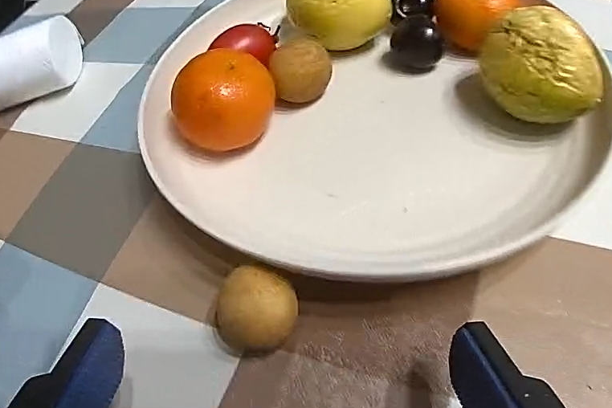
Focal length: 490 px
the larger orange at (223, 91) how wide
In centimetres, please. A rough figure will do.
4 cm
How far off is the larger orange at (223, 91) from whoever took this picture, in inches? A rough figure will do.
7 in
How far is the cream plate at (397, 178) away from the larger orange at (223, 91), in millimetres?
73 mm
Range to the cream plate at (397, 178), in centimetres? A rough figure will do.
18 cm
